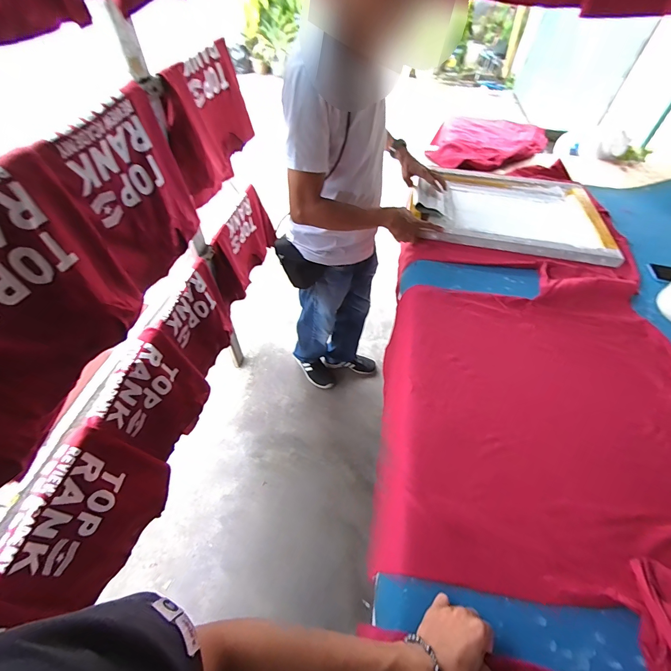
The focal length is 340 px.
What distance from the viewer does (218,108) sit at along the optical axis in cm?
109.7

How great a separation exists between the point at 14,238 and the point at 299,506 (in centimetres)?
120.5

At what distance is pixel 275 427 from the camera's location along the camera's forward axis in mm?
1524

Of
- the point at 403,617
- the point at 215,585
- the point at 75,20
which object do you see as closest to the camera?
the point at 403,617

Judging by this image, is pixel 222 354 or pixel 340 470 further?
pixel 222 354

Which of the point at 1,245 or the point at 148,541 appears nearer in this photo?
the point at 1,245

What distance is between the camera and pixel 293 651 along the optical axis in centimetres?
32.9

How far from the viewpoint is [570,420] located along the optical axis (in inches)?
25.51

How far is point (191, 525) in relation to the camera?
1262 millimetres

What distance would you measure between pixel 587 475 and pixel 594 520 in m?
0.073

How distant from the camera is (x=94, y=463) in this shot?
2.560 feet

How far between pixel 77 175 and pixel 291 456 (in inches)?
46.89

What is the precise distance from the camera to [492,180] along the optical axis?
125.8 cm

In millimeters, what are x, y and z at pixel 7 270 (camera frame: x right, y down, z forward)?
(-528, -105, 543)

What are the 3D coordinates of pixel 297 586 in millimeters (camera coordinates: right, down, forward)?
(-132, 868, 1165)

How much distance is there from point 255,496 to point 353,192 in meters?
1.175

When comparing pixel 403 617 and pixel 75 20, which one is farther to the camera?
pixel 75 20

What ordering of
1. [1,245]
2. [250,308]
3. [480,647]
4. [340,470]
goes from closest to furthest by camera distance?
[480,647], [1,245], [340,470], [250,308]

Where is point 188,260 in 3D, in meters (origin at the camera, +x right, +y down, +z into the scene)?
(-0.488, -0.248, 1.116)

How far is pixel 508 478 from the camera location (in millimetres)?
569

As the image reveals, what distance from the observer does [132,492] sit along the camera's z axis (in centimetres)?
86.4

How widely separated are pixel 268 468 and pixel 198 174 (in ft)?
3.698

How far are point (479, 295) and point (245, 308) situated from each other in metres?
1.175
